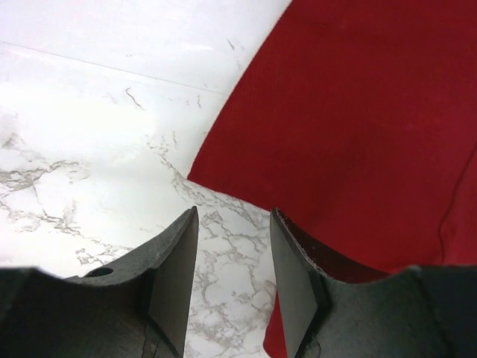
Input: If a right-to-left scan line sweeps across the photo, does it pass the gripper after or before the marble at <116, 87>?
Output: before
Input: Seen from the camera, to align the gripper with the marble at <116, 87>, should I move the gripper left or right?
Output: left
